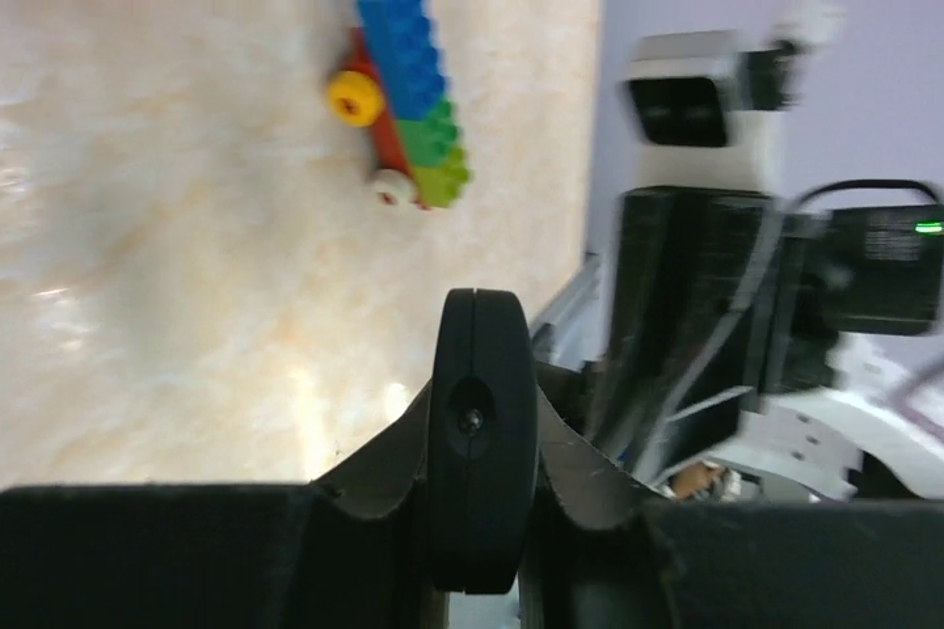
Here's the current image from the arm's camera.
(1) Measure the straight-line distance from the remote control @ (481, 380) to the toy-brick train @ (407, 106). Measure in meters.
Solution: 0.26 m.
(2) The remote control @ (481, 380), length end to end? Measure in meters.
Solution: 0.04 m.
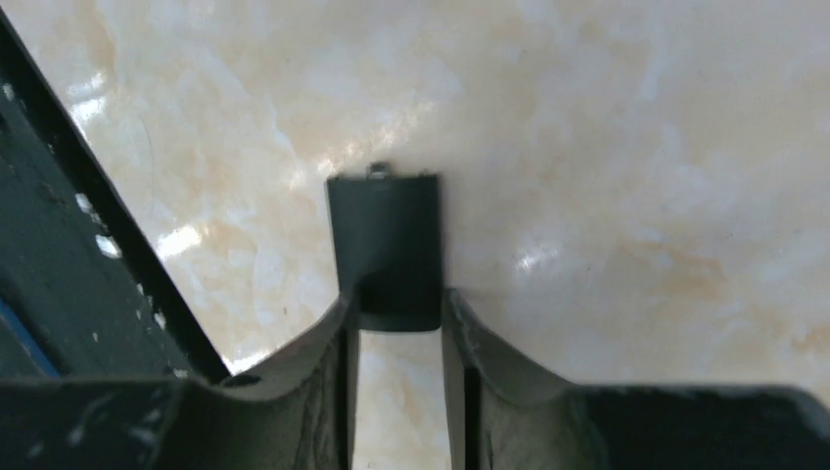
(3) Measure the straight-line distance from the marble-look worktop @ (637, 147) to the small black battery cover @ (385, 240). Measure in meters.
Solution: 0.09 m.
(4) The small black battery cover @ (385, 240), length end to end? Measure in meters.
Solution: 0.06 m.
